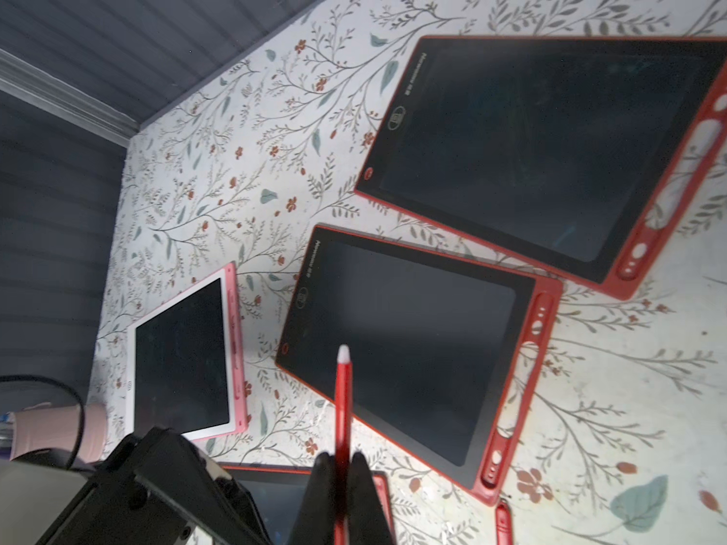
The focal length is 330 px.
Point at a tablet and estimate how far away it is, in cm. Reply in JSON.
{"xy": [541, 142], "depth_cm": 22.4}
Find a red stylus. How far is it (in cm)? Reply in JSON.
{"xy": [344, 365], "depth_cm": 9.6}
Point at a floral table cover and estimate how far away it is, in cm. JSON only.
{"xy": [668, 474], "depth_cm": 16.9}
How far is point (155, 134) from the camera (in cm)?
61.3
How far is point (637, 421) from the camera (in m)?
0.178
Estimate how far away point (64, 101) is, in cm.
61.8
